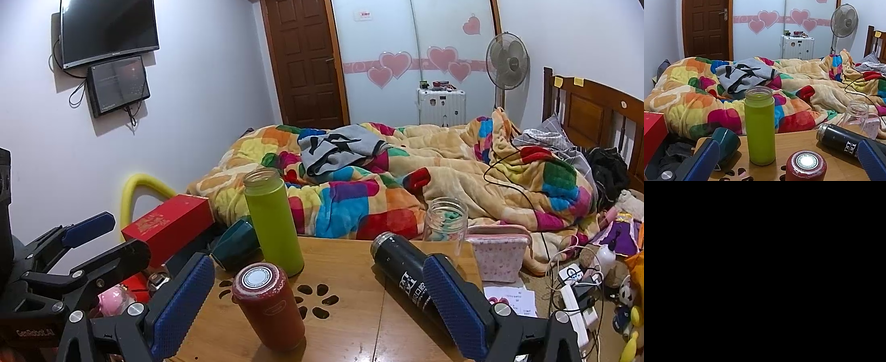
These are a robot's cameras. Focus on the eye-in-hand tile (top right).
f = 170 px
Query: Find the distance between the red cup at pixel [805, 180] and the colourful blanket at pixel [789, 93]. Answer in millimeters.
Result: 610 mm.
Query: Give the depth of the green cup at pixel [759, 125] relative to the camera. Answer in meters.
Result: 0.329 m.
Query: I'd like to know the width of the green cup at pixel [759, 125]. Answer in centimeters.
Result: 6.0 cm.
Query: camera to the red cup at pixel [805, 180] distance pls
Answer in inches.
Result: 8.3 in.
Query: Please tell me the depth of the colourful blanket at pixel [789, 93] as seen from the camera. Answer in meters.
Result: 0.809 m.
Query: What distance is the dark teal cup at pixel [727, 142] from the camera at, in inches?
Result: 14.0 in.
